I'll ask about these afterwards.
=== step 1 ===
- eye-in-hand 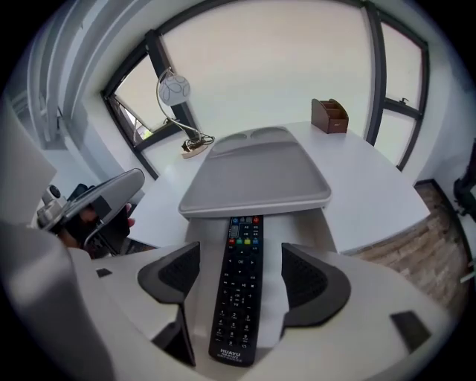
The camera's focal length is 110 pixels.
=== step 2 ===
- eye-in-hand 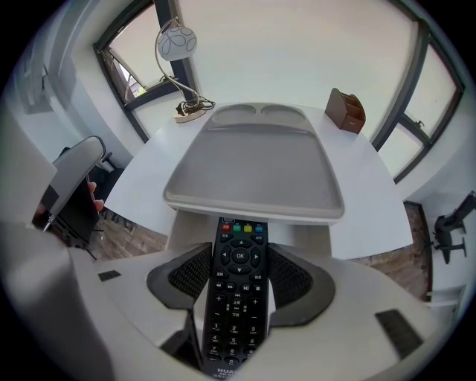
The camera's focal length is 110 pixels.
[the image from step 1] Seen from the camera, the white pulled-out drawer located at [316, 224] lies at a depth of 5 inches.
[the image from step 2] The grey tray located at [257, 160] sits 5 inches from the camera.
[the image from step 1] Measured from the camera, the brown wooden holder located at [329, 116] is 12 inches away.
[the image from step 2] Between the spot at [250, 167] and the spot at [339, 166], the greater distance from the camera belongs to the spot at [339, 166].
